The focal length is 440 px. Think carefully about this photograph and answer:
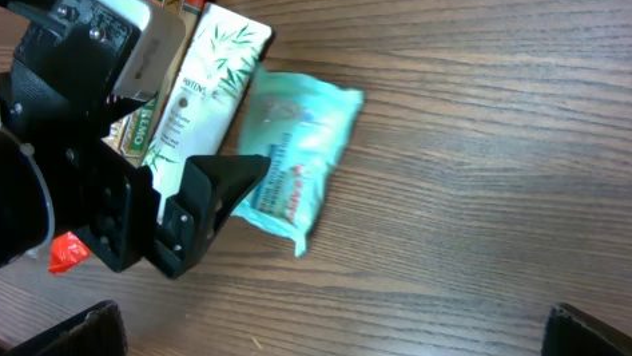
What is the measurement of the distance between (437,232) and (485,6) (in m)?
0.15

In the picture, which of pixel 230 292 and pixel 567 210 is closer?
pixel 567 210

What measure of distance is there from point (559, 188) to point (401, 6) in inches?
6.39

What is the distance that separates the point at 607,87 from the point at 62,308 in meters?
0.56

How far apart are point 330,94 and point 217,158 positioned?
122mm

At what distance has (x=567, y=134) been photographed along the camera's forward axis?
0.26 m

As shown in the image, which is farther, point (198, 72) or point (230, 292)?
point (230, 292)

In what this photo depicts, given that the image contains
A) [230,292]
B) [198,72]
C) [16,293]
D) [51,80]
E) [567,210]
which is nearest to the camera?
[51,80]

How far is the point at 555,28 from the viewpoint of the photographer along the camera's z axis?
0.26 metres

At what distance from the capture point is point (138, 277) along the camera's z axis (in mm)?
439

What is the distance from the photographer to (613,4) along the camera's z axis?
0.25 meters

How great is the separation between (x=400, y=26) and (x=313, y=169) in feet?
0.40

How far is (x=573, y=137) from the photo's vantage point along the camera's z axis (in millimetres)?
260

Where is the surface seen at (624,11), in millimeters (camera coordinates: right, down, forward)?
(182, -98, 244)

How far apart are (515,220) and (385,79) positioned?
131 millimetres

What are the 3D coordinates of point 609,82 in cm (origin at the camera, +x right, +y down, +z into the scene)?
(17.6, -5.7, 25.0)

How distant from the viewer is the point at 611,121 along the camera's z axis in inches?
9.87

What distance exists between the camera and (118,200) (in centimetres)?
20.7

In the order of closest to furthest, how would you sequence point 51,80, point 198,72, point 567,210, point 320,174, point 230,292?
point 51,80 < point 567,210 < point 320,174 < point 198,72 < point 230,292

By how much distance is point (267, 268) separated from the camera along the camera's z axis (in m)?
0.37

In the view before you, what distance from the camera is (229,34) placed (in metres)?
0.35

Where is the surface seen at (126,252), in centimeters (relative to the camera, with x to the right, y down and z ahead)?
(-9.5, 3.7, 22.2)

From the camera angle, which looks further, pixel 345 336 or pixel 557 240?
pixel 345 336
